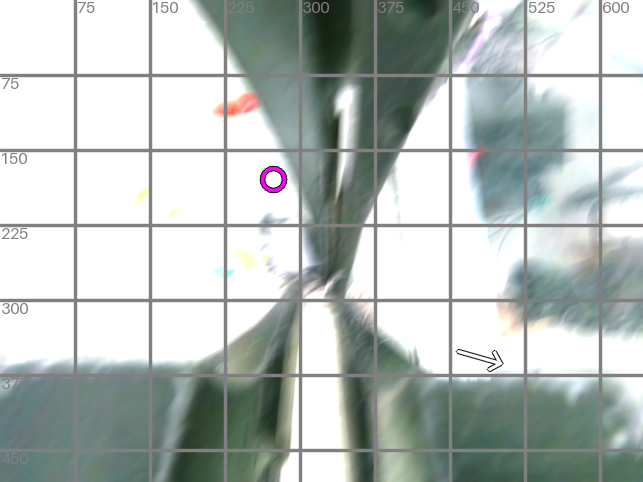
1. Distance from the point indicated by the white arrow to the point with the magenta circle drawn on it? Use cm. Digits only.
36
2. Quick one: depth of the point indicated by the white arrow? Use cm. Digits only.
49
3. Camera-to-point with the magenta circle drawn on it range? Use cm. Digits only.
45
